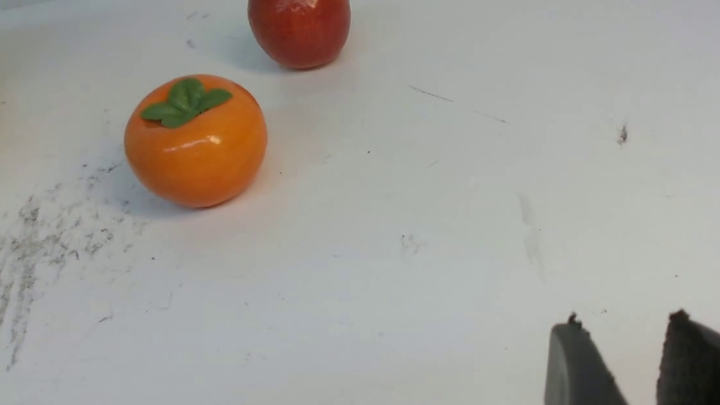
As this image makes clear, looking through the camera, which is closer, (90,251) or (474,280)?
(474,280)

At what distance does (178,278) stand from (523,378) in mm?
192

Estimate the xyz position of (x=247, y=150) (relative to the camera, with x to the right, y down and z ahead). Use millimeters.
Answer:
(-65, -30, 350)

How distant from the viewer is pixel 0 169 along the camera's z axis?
0.452 m

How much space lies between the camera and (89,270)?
1.142ft

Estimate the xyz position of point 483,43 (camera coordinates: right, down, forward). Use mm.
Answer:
(99, -128, 474)

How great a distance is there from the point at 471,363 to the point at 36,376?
211 millimetres

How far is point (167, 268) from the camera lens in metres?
0.337

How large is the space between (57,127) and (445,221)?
13.23 inches

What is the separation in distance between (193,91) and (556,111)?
0.230 meters

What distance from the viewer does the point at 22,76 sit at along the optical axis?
575 mm

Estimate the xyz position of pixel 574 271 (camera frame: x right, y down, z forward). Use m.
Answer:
(0.105, 0.034, 0.282)

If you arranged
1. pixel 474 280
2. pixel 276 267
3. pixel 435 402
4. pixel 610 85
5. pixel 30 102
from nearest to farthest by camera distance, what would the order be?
pixel 435 402 → pixel 474 280 → pixel 276 267 → pixel 610 85 → pixel 30 102

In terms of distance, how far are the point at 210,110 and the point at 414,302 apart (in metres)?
0.162

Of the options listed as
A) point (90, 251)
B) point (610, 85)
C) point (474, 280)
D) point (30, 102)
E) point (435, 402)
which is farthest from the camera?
point (30, 102)

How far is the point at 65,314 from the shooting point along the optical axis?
0.324 m

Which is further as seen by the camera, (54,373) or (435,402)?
(54,373)

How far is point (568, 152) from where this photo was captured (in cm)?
35.1

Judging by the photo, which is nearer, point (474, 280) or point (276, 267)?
point (474, 280)

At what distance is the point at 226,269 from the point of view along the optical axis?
32.9 cm

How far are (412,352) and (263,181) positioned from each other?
16.8 cm

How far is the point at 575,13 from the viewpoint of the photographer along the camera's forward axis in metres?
0.485

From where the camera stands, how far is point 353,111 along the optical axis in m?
0.430
